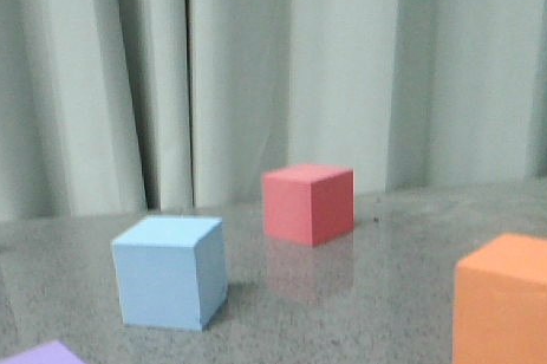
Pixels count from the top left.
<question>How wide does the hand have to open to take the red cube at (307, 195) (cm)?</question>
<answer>8.4 cm.</answer>
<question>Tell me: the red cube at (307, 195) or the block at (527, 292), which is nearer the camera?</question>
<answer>The block.</answer>
